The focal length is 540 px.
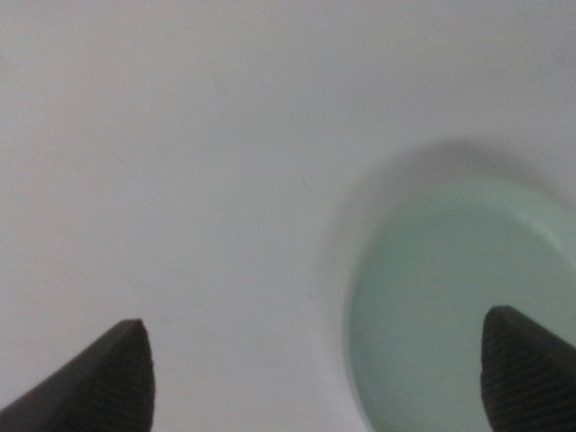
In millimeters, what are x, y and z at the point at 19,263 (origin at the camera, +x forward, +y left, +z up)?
(280, 136, -24)

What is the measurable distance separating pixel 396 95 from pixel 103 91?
0.18 m

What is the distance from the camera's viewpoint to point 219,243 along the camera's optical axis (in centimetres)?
31.0

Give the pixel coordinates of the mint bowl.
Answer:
(484, 300)

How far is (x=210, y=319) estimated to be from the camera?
30.1 cm

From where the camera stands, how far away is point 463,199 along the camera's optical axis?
35.8cm

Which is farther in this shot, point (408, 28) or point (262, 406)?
point (408, 28)

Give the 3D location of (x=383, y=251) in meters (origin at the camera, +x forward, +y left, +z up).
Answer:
(0.337, -0.059, -0.022)

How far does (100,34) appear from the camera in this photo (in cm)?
31.8

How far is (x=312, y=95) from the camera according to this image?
1.144 ft

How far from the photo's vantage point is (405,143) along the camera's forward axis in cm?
35.7

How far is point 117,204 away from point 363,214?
0.14 meters

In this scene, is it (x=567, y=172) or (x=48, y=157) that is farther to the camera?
(x=567, y=172)

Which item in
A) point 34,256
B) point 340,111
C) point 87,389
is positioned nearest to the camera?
point 87,389

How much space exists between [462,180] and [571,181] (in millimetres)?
102

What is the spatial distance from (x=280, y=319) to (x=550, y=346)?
22.4 centimetres

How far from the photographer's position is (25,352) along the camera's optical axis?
273 millimetres

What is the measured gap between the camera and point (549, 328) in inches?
13.85
